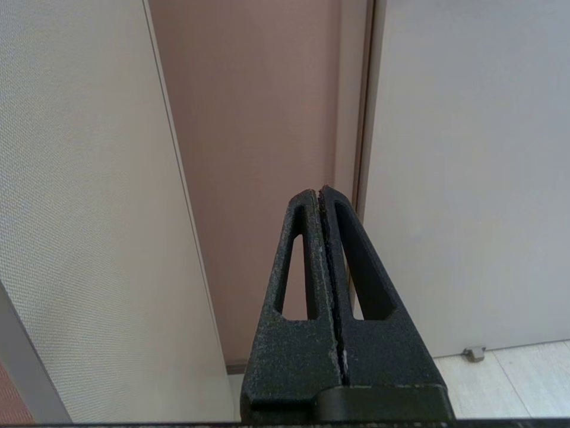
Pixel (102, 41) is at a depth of 30.1 cm.
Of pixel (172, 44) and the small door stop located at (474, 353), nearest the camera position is pixel (172, 44).
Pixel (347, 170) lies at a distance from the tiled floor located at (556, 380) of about 75.3 cm.
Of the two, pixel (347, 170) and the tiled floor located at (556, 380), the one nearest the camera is pixel (347, 170).
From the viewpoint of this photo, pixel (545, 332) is 92.8 cm away.
